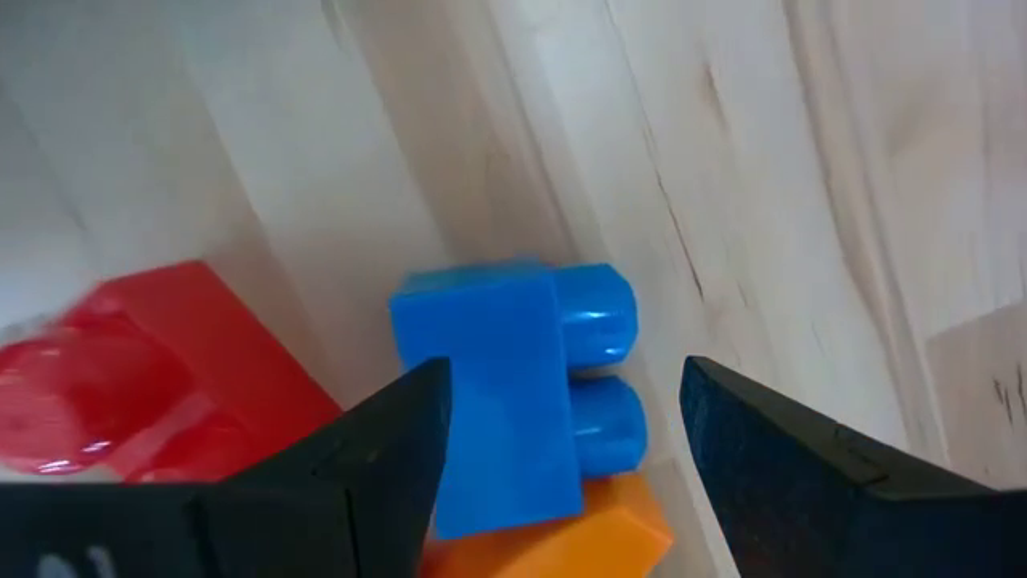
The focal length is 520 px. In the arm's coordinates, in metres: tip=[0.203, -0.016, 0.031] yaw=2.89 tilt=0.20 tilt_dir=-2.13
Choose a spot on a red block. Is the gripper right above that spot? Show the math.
Red block: at (130, 378)
Spot straight below the gripper: (563, 363)
Error right in the picture ≈ -0.086 m
Error up in the picture ≈ 0.004 m
Picture right, in the arm's axes = (cos(yaw), sin(yaw)) = (cos(2.89), sin(2.89)) = (-0.969, 0.249)
Picture up, in the arm's axes = (-sin(yaw), cos(yaw)) = (-0.249, -0.969)
Move = error right × picture right + error up × picture up = -0.086 × (-0.969, 0.249) + 0.004 × (-0.249, -0.969) = (0.082, -0.025) m
Goal = tip + move = (0.203, -0.016) + (0.082, -0.025) = (0.285, -0.041) m
Distance to move = √(0.082² + (-0.025)²) = 0.086 m
Lined up (within 0.02 m)? 0.086 ≥ 0.02, so no
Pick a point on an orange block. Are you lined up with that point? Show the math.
Orange block: at (602, 538)
Spot straight below the gripper: (563, 363)
Error right in the picture ≈ 0.012 m
Error up in the picture ≈ -0.050 m
Picture right, in the arm's axes = (cos(yaw), sin(yaw)) = (cos(2.89), sin(2.89)) = (-0.969, 0.249)
Picture up, in the arm's axes = (-sin(yaw), cos(yaw)) = (-0.249, -0.969)
Move = error right × picture right + error up × picture up = 0.012 × (-0.969, 0.249) + (-0.050) × (-0.249, -0.969) = (0.001, 0.051) m
Goal = tip + move = (0.203, -0.016) + (0.001, 0.051) = (0.204, 0.035) m
Distance to move = √(0.001² + 0.051²) = 0.051 m
Lined up (within 0.02 m)? 0.051 ≥ 0.02, so no
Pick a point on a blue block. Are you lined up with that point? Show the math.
Blue block: at (514, 386)
Spot straight below the gripper: (563, 363)
Error right in the picture ≈ -0.011 m
Error up in the picture ≈ -0.005 m
Picture right, in the arm's axes = (cos(yaw), sin(yaw)) = (cos(2.89), sin(2.89)) = (-0.969, 0.249)
Picture up, in the arm's axes = (-sin(yaw), cos(yaw)) = (-0.249, -0.969)
Move = error right × picture right + error up × picture up = -0.011 × (-0.969, 0.249) + (-0.005) × (-0.249, -0.969) = (0.012, 0.002) m
Goal = tip + move = (0.203, -0.016) + (0.012, 0.002) = (0.215, -0.014) m
Distance to move = √(0.012² + 0.002²) = 0.012 m
Lined up (within 0.02 m)? 0.012 < 0.02, so yes
